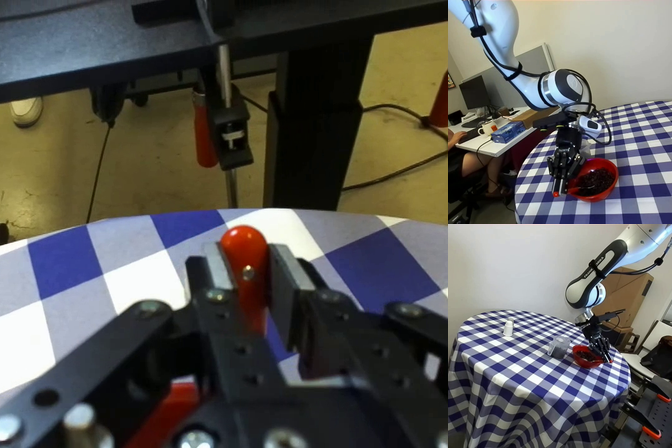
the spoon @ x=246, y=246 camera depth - 16cm
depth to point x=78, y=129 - 138cm
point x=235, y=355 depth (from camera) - 10cm
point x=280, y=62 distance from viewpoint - 44cm
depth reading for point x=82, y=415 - 8cm
